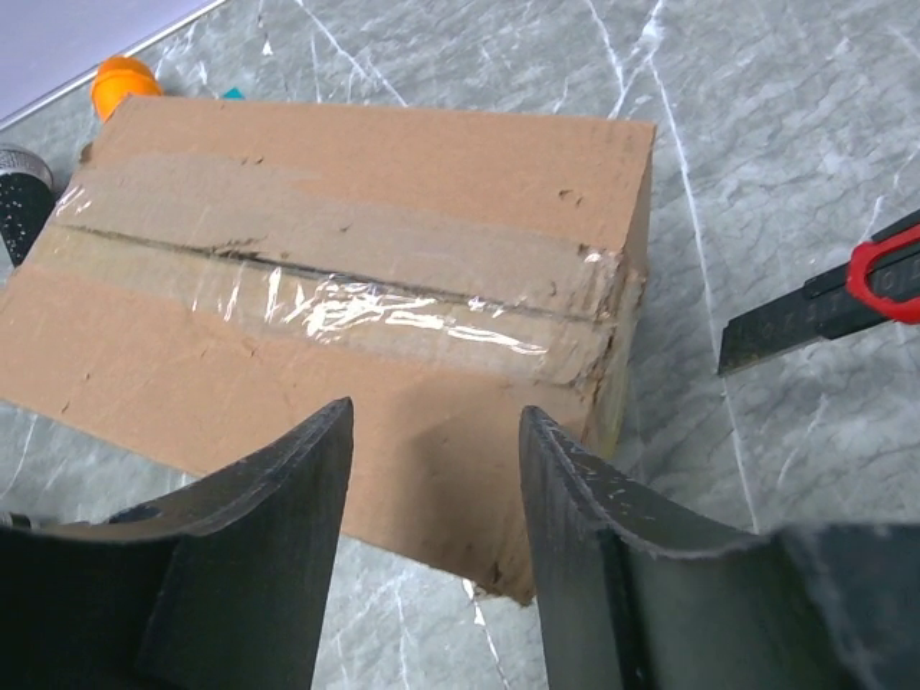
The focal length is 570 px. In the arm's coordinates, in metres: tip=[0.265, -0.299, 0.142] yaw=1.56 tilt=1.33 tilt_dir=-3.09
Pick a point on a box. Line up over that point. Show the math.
Box: at (245, 265)
Where the gripper would land: (455, 438)
Offset right in the image: about -0.086 m
Offset up in the image: about 0.074 m
Image right, in the arm's axes = (cos(yaw), sin(yaw)) = (cos(1.56), sin(1.56)) = (0.011, 1.000)
Image up, in the arm's axes = (-sin(yaw), cos(yaw)) = (-1.000, 0.011)
Move = offset right * image right + offset up * image up = -0.086 * (0.011, 1.000) + 0.074 * (-1.000, 0.011) = (-0.075, -0.085) m
Goal = tip + move = (0.265, -0.299) + (-0.075, -0.085) = (0.190, -0.384) m
Length of the move = sqrt((-0.075)^2 + (-0.085)^2) = 0.113 m
Already lined up (within 0.02 m)? 0.113 >= 0.02, so no
